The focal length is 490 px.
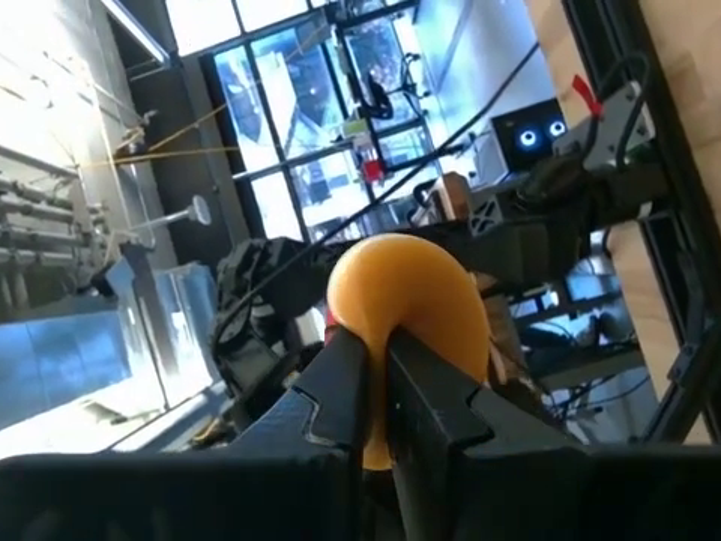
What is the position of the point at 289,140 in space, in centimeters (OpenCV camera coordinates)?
(-65.1, -117.6, 439.2)

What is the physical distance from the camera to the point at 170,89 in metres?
4.470

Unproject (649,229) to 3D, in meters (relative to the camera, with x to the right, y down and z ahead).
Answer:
(0.269, -0.039, 0.469)

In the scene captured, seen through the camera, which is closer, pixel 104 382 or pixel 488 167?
pixel 488 167

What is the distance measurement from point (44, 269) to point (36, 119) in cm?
114.9

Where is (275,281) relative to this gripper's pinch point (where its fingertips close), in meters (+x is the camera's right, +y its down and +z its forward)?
(-0.083, -0.007, 0.338)

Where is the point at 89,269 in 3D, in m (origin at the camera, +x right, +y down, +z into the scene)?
(-1.783, -0.005, 3.109)

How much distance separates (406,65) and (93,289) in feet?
10.048

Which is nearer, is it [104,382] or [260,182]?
[104,382]

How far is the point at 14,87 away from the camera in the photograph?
121.22 inches

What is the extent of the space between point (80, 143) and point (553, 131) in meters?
3.328

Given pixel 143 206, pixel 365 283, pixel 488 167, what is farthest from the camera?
pixel 143 206

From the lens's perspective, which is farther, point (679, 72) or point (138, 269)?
point (138, 269)

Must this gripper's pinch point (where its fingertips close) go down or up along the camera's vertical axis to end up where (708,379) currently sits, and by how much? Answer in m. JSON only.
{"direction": "down", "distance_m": 0.070}

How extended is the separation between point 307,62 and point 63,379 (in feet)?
11.022

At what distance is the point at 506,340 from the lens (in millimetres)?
1416

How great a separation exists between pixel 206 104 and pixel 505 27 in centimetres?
286.6

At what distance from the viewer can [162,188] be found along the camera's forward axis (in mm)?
4443

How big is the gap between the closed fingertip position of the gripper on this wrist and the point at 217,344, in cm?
32.1

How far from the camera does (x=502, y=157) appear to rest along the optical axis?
6.512 feet

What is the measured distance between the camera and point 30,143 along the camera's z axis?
307.7 cm

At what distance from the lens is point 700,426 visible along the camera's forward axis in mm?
480

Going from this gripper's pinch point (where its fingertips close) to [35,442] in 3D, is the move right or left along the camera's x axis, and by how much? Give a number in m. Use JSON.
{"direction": "left", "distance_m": 1.721}

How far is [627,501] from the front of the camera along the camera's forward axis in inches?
1.45

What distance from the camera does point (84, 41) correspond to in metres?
4.107

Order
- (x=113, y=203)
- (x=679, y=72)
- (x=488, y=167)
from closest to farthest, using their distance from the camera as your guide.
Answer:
(x=679, y=72) < (x=488, y=167) < (x=113, y=203)

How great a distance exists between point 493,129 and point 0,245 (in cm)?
254.3
